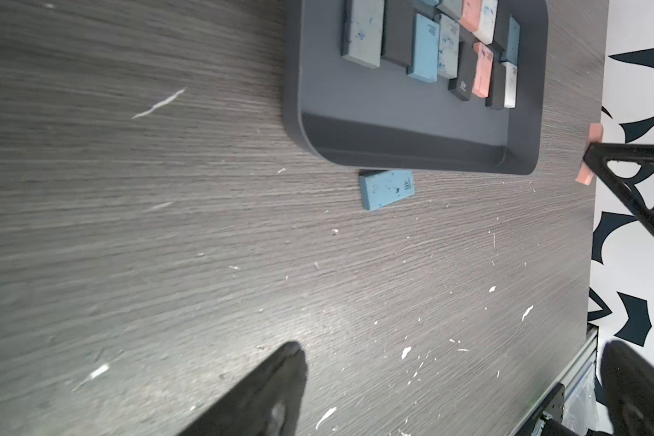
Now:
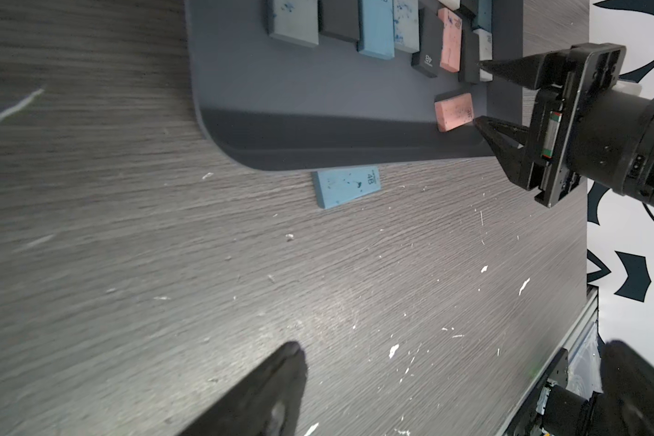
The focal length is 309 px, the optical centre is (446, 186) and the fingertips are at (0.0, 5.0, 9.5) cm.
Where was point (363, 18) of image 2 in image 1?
[415, 47]
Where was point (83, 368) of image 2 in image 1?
[171, 316]
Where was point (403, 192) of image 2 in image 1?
[429, 206]
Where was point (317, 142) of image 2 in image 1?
[372, 147]
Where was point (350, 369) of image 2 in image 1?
[368, 362]
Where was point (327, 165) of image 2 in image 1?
[378, 167]
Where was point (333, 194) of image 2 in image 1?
[377, 198]
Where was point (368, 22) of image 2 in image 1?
[418, 50]
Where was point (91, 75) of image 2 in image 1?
[216, 82]
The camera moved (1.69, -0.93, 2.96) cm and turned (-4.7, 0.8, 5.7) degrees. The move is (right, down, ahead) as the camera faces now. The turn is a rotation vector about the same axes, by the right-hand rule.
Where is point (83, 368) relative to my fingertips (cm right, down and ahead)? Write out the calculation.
Match in image 1: (171, 316)
Lens distortion: small
Without the rotation = (171, 316) rotated by (4.7, -0.8, -5.7) degrees = (186, 314)
Shift in x = 186 - 83 = 103 px
Pixels from centre = 186 - 446 = -260 px
Depth = (focal length · move right - pixels from centre · move ahead) / shift = (309 · 1.69 - (-260) · 2.96) / 103 = (522.21 - (-769.6)) / 103 = 1291.81 / 103 = 12.5 cm
Right of the camera ≈ -14.7 cm
Down from the camera ≈ 6.9 cm
Offset = (right, down, depth) - fingertips = (-14.7, 6.9, 12.5) - (0.0, 5.0, 9.5) = (-14.7, 1.9, 3.0) cm
If I closed now, would that point be between the fingertips? no
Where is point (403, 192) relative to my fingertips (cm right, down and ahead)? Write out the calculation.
Match in image 1: (429, 206)
Lens distortion: small
Without the rotation = (429, 206) rotated by (4.7, -0.8, -5.7) degrees = (426, 182)
Shift in x = 426 - 403 = 23 px
Pixels from centre = 426 - 446 = -20 px
Depth = (focal length · move right - pixels from centre · move ahead) / shift = (309 · 1.69 - (-20) · 2.96) / 23 = (522.21 - (-59.2)) / 23 = 581.41 / 23 = 25.3 cm
Right of the camera = (x - centre x) · depth / focal length = (403 - 446) · 25.3 / 309 = -3.5 cm
Down from the camera = (y - centre y) · depth / focal length = (192 - 186) · 25.3 / 309 = 0.5 cm
Offset = (right, down, depth) - fingertips = (-3.5, 0.5, 25.3) - (0.0, 5.0, 9.5) = (-3.5, -4.5, 15.8) cm
If I closed now, would that point be between the fingertips? no
